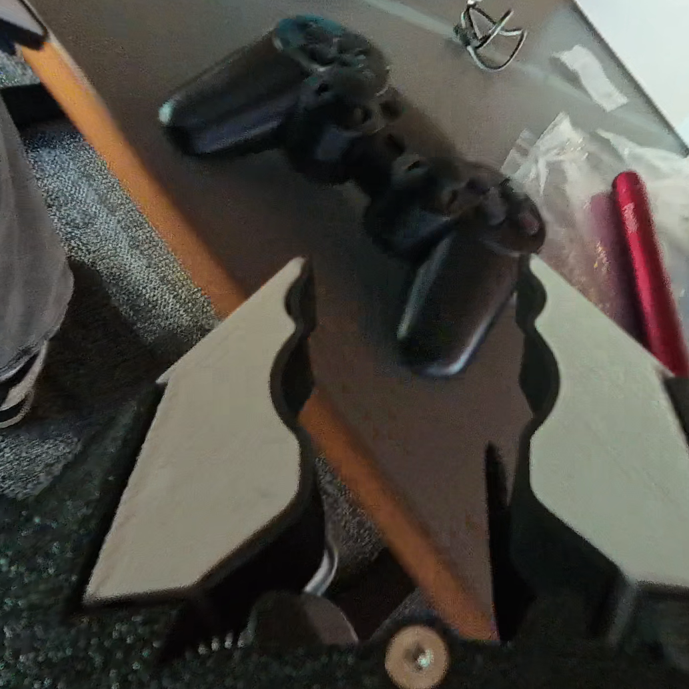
Prompt: Need to know the nearer one: the spot at (x=394, y=385) or the spot at (x=32, y=411). Answer in a sentence.
Response: The spot at (x=394, y=385) is the nearer one.

Prompt: Need to know the nearer one: the spot at (x=641, y=273) or the spot at (x=385, y=503). Answer in a sentence.
Response: The spot at (x=385, y=503) is the nearer one.

Prompt: Tell me how far into the scene the spot at (x=484, y=634) sits, measured from the camera. Tell me briefly.
Response: 17.8 centimeters.

Prompt: What is the depth value of the spot at (x=344, y=344)? Tell me briefly.
Response: About 20.7 centimeters.

Prompt: What is the distance between the camera and the spot at (x=425, y=501)? Answer in a sentence.
Response: I'd say 18.8 centimeters.

Prompt: Measure the spot at (x=484, y=634) to the spot at (x=641, y=273), straight line. Answer in a sentence.
Response: That's roughly 19.7 centimeters.

Prompt: Determine the distance from the spot at (x=344, y=344) to the spot at (x=394, y=385). Answer in a sentence.
Response: It's about 2.5 centimeters.

Prompt: What is the Euclidean distance between the spot at (x=32, y=411) and the spot at (x=425, y=501)? Tell me briefly.
Response: ~80.6 centimeters

